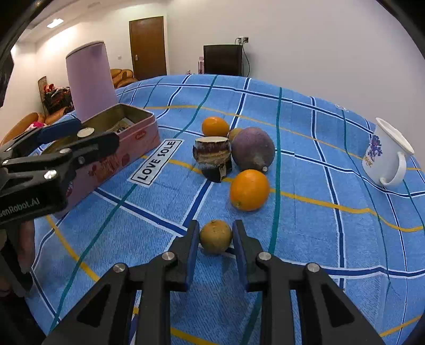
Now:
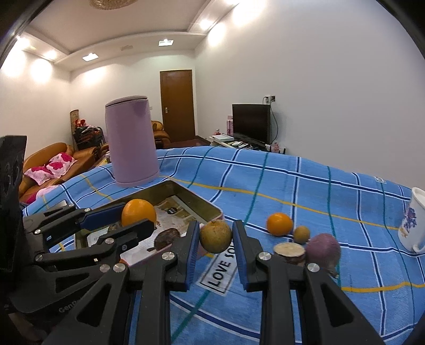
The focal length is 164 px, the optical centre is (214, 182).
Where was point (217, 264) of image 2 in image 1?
[149, 162]
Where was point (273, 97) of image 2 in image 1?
[246, 38]
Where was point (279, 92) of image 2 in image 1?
[253, 34]
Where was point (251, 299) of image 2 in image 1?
[173, 189]
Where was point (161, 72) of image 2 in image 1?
[130, 22]
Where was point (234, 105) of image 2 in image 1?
[205, 46]
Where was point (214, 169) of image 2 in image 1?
[164, 93]
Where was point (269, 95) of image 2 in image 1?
[242, 37]
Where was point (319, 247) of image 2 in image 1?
[243, 136]
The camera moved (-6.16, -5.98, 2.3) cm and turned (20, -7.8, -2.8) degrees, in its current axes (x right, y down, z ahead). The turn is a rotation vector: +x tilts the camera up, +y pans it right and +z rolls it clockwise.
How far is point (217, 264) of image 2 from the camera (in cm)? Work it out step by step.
Match in image 1: (149, 162)
Lens distortion: too large to triangulate
Depth by eye: about 18.6 cm
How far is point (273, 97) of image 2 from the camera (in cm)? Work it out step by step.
Match in image 1: (246, 38)
Lens distortion: too large to triangulate
Depth by eye: about 157.0 cm
